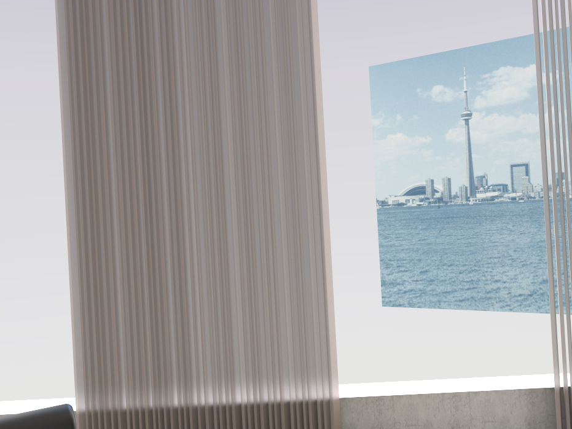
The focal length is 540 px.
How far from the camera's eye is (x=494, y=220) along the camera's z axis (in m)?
29.7

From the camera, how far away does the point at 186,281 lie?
2.33 meters

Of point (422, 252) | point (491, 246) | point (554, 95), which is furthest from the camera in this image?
point (422, 252)

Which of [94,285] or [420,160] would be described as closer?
[94,285]

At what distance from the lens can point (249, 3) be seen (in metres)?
2.32

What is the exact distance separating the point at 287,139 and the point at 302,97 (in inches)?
7.4

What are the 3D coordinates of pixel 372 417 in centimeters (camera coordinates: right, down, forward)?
(38, 89, 239)

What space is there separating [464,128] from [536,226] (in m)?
6.57

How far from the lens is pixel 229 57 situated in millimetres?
2319

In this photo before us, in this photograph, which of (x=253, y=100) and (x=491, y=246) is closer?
(x=253, y=100)

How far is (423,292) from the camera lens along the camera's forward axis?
31.9 metres

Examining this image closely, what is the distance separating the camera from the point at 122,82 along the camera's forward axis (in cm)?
233

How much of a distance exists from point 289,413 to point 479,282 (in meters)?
30.0

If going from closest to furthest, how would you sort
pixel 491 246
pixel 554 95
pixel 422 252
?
pixel 554 95
pixel 491 246
pixel 422 252

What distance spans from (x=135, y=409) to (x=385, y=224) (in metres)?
31.4

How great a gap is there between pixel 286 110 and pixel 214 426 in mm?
1380

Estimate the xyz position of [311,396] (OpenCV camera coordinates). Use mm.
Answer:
(110, 771, 2322)

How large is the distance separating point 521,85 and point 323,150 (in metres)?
29.9

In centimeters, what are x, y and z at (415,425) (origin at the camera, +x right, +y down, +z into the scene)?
(57, 92, 238)

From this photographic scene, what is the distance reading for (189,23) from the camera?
2.33 m

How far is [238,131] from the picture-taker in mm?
2343

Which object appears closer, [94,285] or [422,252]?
[94,285]

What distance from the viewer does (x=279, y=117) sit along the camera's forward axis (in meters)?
2.33
